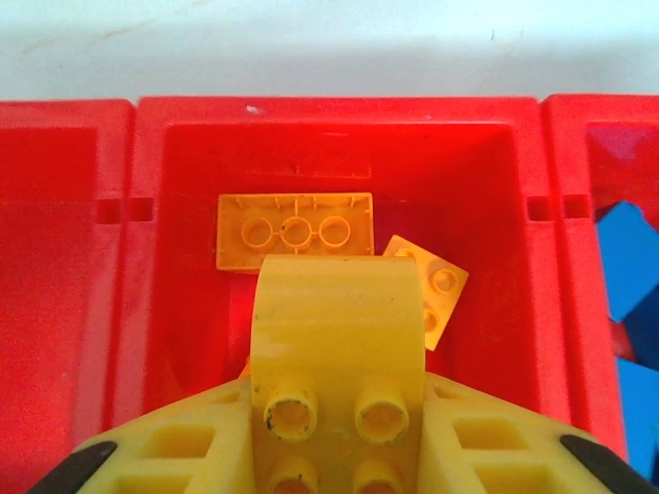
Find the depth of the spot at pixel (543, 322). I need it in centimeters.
~11.1 cm.
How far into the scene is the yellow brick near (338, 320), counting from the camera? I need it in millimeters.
~73 mm.
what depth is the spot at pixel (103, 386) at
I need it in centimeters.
~10.6 cm.
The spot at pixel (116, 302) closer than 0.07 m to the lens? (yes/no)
No.
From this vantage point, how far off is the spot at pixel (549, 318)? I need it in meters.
~0.111 m.
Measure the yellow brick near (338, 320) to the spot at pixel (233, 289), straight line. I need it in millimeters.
~117 mm.
